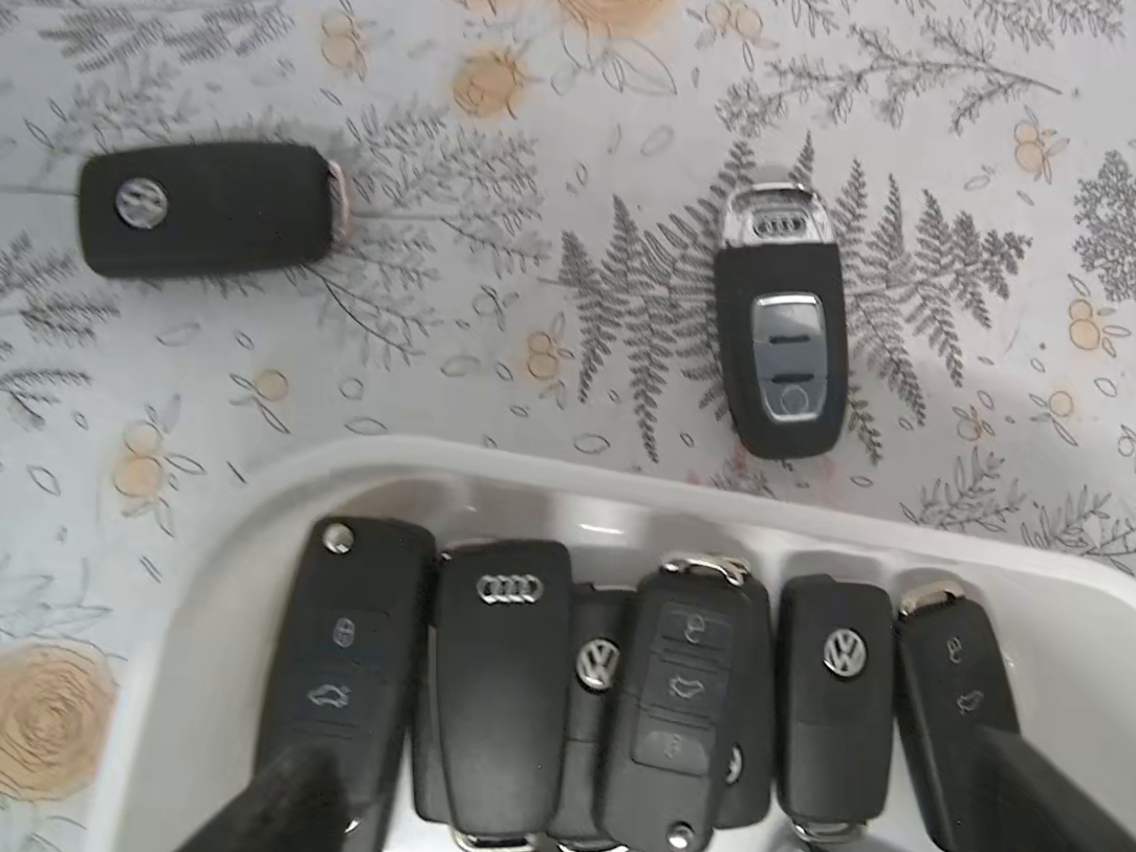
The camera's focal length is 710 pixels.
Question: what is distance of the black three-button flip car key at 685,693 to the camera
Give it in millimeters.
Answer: Looks like 193 millimeters.

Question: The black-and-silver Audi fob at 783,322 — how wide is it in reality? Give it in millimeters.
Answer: My estimate is 39 millimeters.

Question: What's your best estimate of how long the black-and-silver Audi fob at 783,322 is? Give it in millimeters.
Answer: Approximately 79 millimeters.

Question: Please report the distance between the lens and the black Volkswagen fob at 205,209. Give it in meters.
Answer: That's 0.194 meters.

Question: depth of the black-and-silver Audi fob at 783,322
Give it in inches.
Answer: Its depth is about 8.4 inches.

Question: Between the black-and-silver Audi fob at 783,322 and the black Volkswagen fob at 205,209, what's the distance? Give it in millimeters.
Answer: ~166 millimeters

